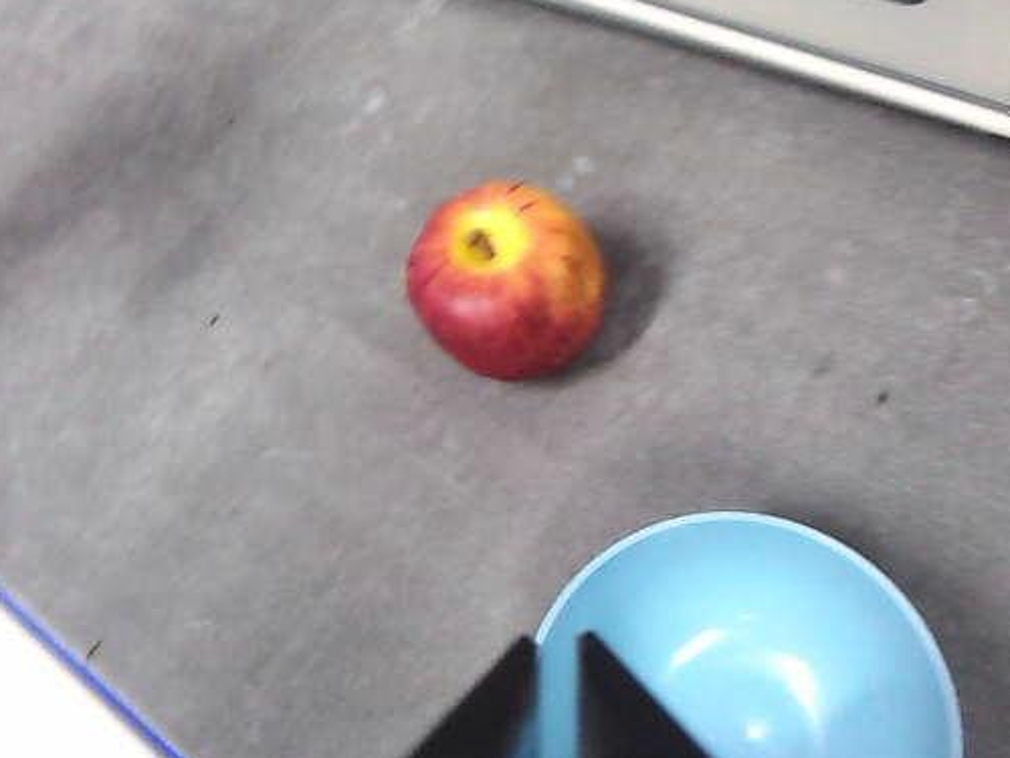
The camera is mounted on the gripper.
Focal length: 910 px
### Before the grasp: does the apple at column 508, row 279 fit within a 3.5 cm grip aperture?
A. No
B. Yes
A.

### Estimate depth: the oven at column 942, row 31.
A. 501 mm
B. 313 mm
B.

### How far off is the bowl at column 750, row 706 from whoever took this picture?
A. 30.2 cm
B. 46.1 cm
A.

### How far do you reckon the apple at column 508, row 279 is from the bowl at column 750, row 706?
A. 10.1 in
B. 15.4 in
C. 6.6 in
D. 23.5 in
C.

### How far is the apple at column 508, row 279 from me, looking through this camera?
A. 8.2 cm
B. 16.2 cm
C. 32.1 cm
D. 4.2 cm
C.

